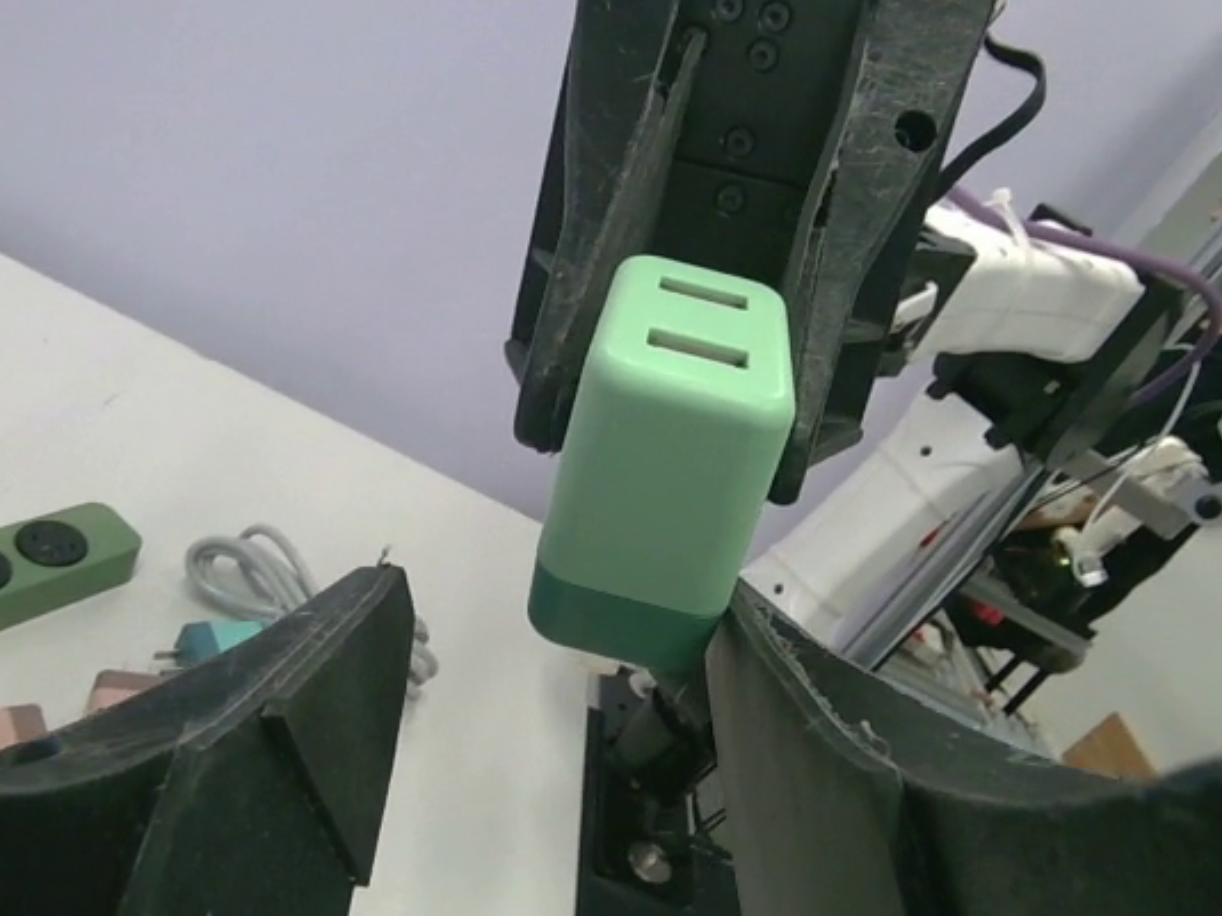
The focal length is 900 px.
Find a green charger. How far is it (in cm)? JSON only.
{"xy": [686, 396], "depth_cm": 10.2}
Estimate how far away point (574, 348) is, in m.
0.138
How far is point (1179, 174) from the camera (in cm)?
75.6
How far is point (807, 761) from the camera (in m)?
0.081
